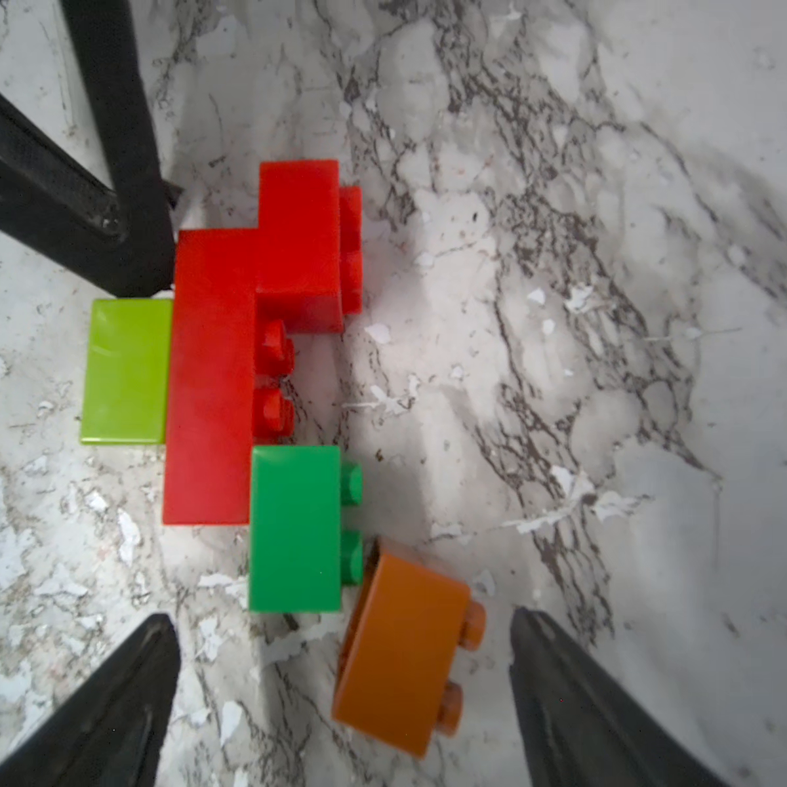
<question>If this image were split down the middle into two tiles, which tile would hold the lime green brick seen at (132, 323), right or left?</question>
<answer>Left</answer>
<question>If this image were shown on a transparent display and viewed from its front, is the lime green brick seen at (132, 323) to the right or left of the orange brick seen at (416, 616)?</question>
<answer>Left</answer>
